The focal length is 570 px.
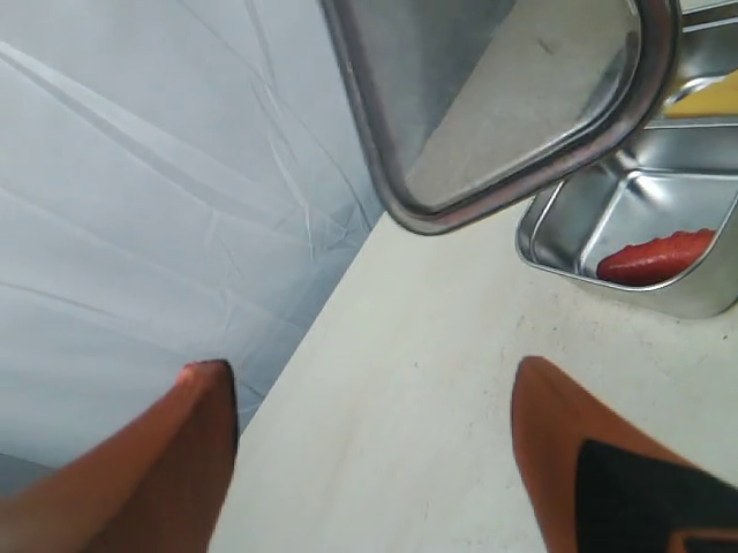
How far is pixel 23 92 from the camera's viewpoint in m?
0.586

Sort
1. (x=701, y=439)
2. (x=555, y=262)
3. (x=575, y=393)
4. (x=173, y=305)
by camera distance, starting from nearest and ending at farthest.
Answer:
1. (x=575, y=393)
2. (x=701, y=439)
3. (x=555, y=262)
4. (x=173, y=305)

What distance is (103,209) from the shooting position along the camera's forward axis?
64.6cm

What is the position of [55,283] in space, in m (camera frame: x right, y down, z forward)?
(-0.352, 0.038, 0.647)

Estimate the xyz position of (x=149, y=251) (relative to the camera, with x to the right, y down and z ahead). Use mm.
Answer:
(-260, 2, 678)

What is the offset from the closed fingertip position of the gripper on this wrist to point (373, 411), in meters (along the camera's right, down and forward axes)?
(0.003, 0.119, 0.412)

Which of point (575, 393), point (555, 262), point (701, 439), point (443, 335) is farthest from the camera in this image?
point (443, 335)

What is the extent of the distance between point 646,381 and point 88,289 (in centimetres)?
58.5

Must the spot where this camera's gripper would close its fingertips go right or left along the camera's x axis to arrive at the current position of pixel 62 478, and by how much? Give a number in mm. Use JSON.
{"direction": "left", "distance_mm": 41}

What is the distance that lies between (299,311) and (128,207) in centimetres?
25.4

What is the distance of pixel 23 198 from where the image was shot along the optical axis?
611 millimetres

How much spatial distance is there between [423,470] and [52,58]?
540 millimetres

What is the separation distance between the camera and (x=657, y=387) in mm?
341

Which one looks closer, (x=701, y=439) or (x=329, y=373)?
(x=701, y=439)

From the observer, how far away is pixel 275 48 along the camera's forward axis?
676 mm

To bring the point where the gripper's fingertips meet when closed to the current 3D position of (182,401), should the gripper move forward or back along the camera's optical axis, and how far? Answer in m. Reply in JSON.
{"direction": "back", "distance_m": 0.024}

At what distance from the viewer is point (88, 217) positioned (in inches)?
25.27

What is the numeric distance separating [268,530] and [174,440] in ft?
1.758

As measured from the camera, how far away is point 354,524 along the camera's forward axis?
0.474m

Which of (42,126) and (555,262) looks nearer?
(555,262)

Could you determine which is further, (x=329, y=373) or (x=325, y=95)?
(x=325, y=95)

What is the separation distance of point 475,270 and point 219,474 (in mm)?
436

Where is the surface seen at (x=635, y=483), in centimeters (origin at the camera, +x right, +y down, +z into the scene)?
(3.4, 3.0, 7.3)

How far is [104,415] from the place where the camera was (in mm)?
709

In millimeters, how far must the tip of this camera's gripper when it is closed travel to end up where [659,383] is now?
285

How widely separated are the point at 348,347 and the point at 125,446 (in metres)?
0.543

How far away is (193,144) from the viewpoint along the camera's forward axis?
2.187 ft
